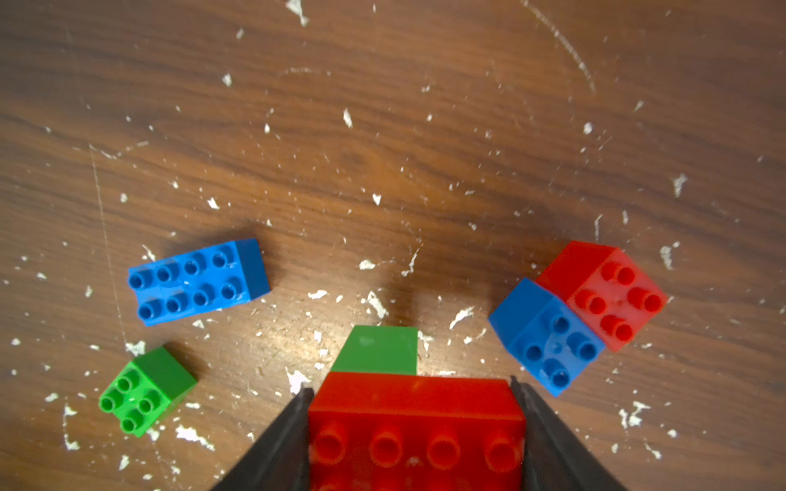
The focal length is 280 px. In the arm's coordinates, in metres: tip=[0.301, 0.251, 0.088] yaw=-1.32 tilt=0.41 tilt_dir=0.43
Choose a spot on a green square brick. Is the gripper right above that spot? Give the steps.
Green square brick: at (154, 382)
Where the gripper would land: (407, 404)
Offset right in the image: about -0.148 m
Offset up in the image: about -0.025 m (as if seen from straight overhead; perspective puts the point's pixel above the landing spot)
Image right, in the arm's axes = (cos(yaw), sin(yaw)) = (cos(-1.32), sin(-1.32)) = (0.248, -0.969)
Image up, in the arm's axes = (-sin(yaw), cos(yaw)) = (0.969, 0.248)
Move = offset right * image right + offset up * image up = -0.148 * (0.248, -0.969) + (-0.025) * (0.969, 0.248) = (-0.061, 0.137) m
Target = tip + move = (0.301, 0.251) + (-0.061, 0.137) = (0.240, 0.388) m
Length of the move = sqrt((-0.061)^2 + 0.137^2) = 0.150 m
Lined up (within 0.02 m)? 0.150 >= 0.02, so no
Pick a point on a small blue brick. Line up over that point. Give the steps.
Small blue brick: at (206, 280)
Where the gripper would land: (407, 404)
Offset right in the image: about -0.112 m
Offset up in the image: about 0.030 m
Image right, in the arm's axes = (cos(yaw), sin(yaw)) = (cos(-1.32), sin(-1.32)) = (0.248, -0.969)
Image up, in the arm's axes = (-sin(yaw), cos(yaw)) = (0.969, 0.248)
Move = offset right * image right + offset up * image up = -0.112 * (0.248, -0.969) + 0.030 * (0.969, 0.248) = (0.001, 0.116) m
Target = tip + move = (0.301, 0.251) + (0.001, 0.116) = (0.302, 0.367) m
Length of the move = sqrt(0.001^2 + 0.116^2) = 0.116 m
Lined up to begin with (within 0.02 m)? 0.116 >= 0.02, so no
